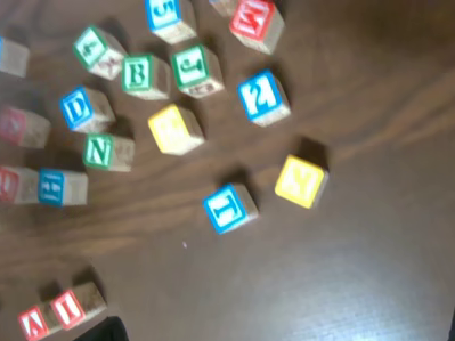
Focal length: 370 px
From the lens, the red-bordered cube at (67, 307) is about 34.7 cm away.
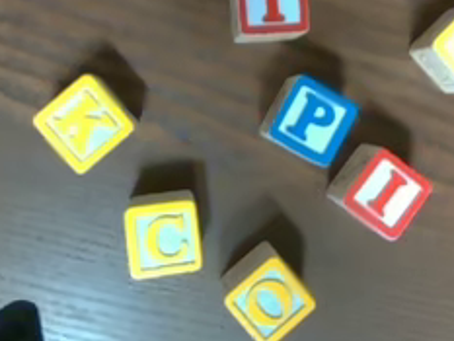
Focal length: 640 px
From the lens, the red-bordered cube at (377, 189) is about 27.3 cm away.
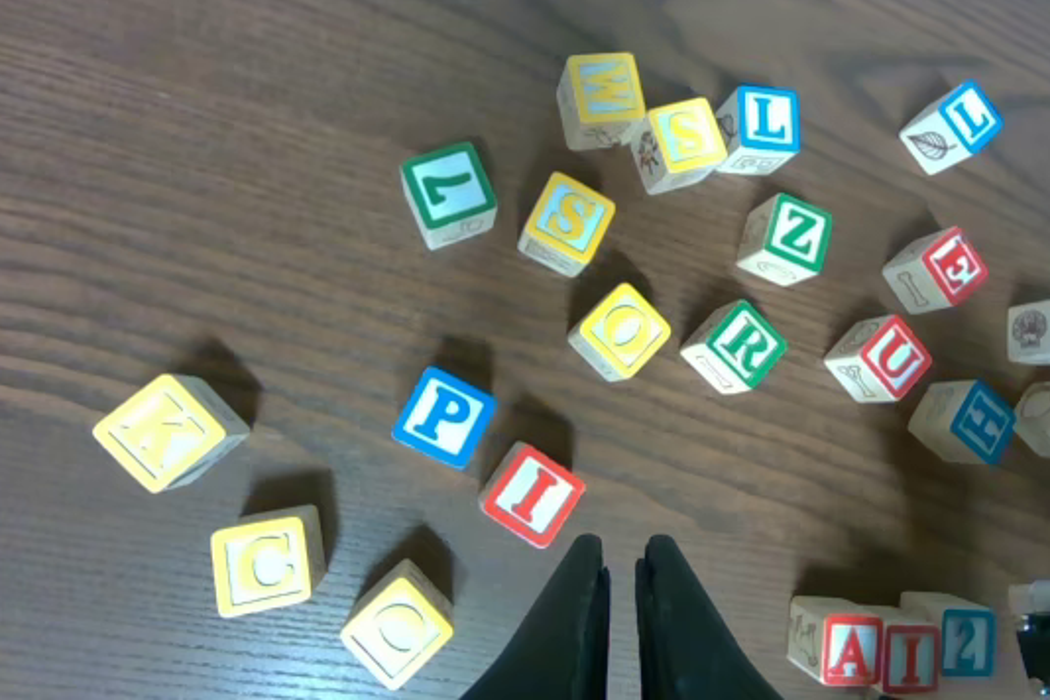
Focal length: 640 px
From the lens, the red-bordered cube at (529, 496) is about 24.6 cm away.
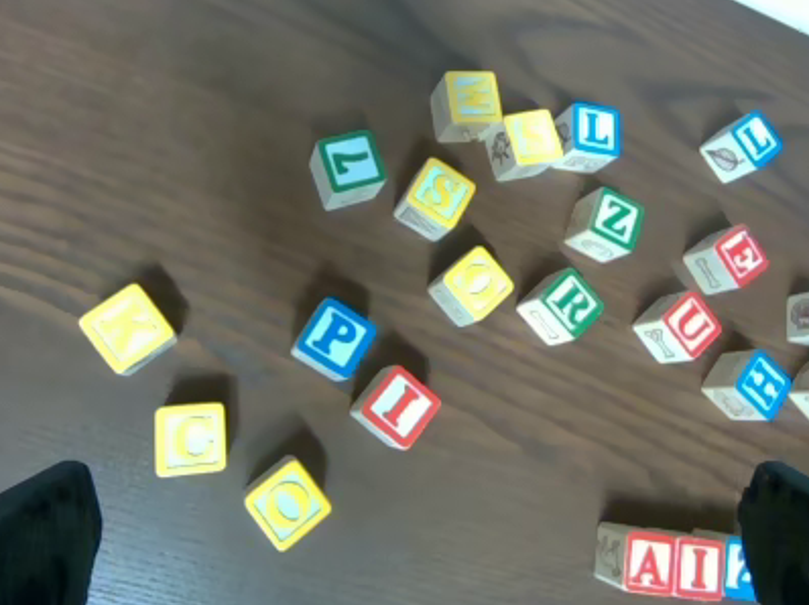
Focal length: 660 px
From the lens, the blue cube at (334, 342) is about 31.8 cm away.
